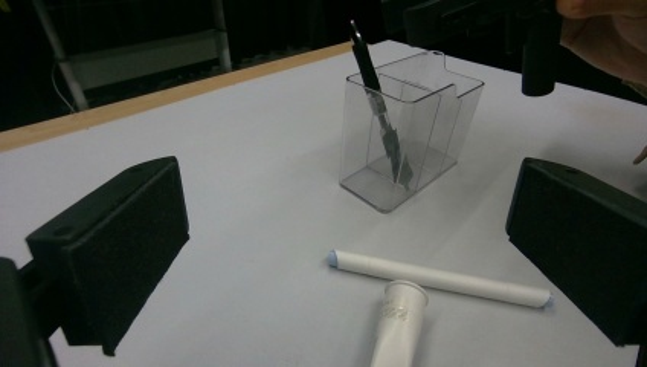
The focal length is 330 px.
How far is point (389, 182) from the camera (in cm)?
26.7
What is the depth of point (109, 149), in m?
0.352
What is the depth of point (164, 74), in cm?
171.1
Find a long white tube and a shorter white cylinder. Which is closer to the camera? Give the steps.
Long white tube: at (499, 291), depth ≈ 21.7 cm
Shorter white cylinder: at (405, 302), depth ≈ 19.1 cm
Comparison: 19.1 < 21.7
Closer: shorter white cylinder
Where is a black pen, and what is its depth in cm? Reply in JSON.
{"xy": [403, 173], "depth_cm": 26.6}
